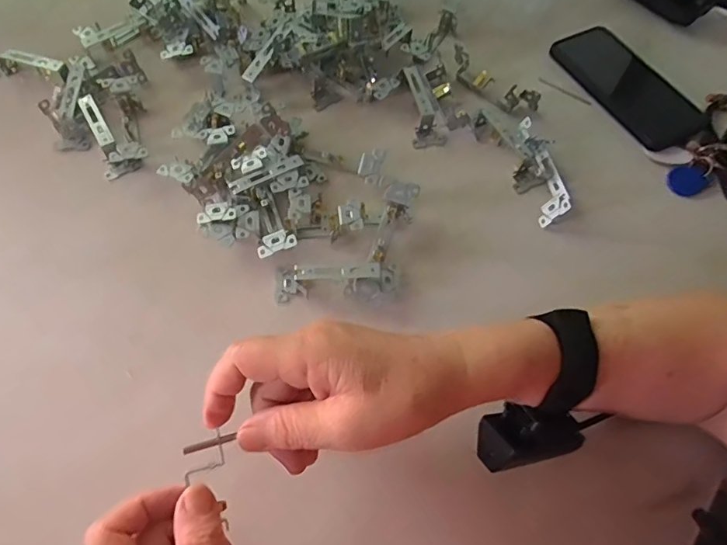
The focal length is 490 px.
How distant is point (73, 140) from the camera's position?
46.3 cm

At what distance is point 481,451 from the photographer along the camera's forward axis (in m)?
0.334

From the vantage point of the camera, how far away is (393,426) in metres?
0.256

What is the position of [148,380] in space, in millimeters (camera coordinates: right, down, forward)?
(-165, 83, 366)

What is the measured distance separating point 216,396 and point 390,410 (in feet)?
0.332

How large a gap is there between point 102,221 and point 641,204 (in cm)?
50.5

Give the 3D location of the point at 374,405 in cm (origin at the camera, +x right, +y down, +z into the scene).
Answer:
(0.5, 7.0, 25.5)

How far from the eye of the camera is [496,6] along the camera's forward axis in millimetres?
548

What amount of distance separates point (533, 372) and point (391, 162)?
25.9cm

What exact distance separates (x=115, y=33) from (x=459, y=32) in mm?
378

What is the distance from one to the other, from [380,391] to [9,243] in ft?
1.225

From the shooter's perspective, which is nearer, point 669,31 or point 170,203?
point 170,203

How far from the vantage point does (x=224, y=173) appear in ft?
1.482

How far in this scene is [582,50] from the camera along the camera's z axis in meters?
0.563

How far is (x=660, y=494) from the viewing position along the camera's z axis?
35.0cm

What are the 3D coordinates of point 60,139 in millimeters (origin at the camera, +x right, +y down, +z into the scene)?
(-294, -129, 462)

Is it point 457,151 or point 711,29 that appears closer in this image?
point 457,151

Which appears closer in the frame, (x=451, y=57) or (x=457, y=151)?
(x=457, y=151)

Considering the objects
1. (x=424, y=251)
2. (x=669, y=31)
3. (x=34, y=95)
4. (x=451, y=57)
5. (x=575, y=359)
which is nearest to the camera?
(x=575, y=359)

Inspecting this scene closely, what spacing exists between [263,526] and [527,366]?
206 millimetres

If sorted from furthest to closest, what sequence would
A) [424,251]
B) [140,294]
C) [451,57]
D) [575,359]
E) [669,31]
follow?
[669,31], [451,57], [424,251], [140,294], [575,359]

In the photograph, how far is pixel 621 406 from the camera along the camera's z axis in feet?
1.093

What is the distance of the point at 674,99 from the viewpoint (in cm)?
54.6
